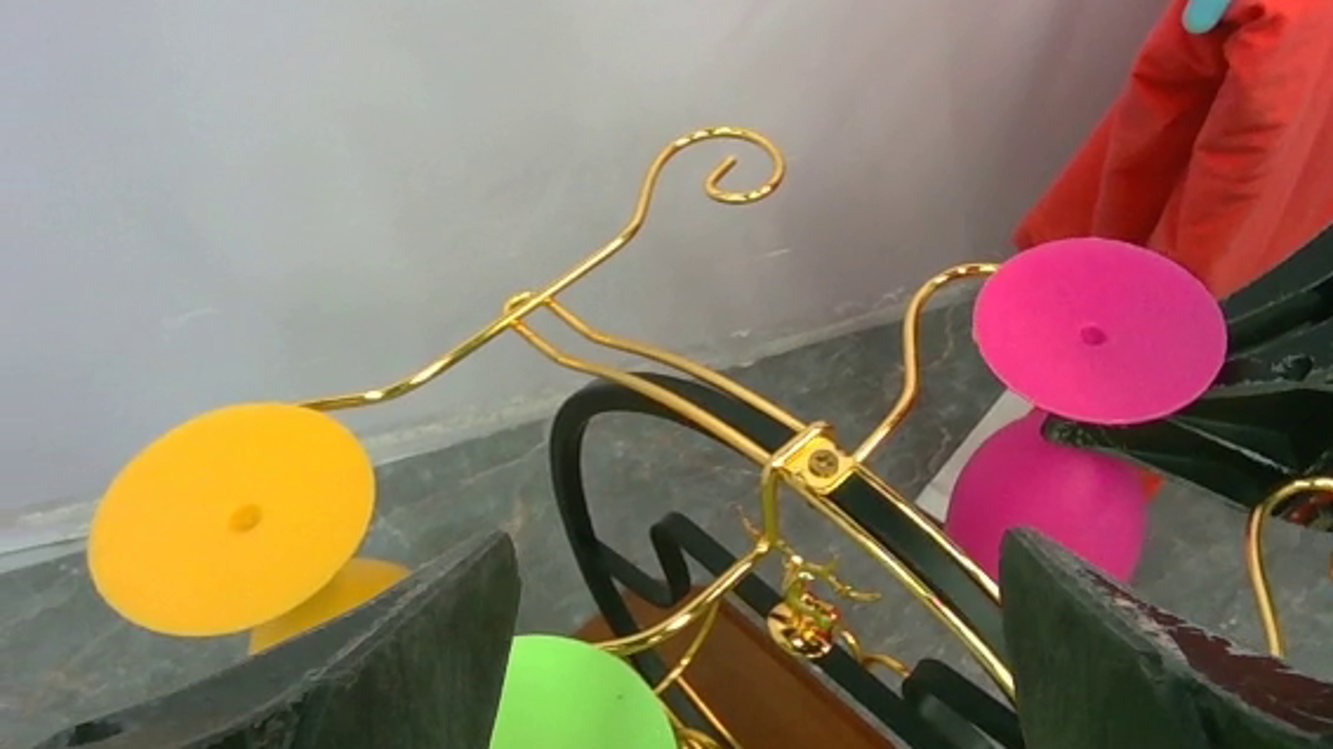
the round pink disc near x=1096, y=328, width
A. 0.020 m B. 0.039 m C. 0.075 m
C.
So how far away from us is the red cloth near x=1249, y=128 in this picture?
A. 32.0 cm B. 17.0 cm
A.
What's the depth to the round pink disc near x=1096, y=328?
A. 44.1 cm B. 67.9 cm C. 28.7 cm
C.
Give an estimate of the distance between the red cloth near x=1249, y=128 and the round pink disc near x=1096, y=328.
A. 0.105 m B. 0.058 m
A.
